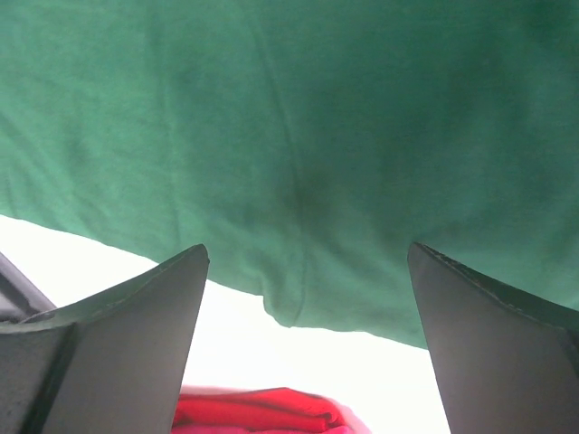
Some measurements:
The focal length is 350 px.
The camera depth at point (x=416, y=209) is 13.6 centimeters.
The camera depth at point (x=493, y=322) is 8.0 centimeters.
The camera depth at point (x=478, y=190) is 12.7 centimeters.
The camera depth at point (x=245, y=126) is 13.2 centimeters.
The camera depth at point (x=228, y=129) is 13.4 centimeters.
The camera depth at point (x=173, y=359) is 11.2 centimeters.
